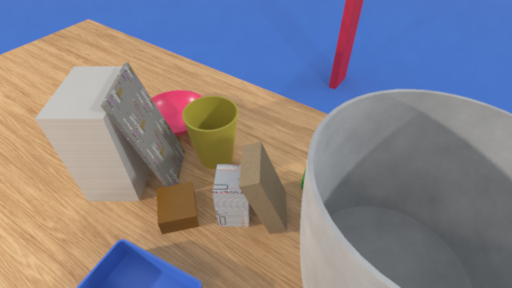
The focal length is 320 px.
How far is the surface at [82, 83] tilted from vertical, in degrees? 90 deg
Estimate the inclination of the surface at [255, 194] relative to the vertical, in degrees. 0 deg
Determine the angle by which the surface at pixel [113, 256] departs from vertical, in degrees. 1 deg
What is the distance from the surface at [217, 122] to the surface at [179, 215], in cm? 16 cm
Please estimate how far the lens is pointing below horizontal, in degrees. 45 deg
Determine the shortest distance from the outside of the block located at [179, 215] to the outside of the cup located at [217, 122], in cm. 5 cm
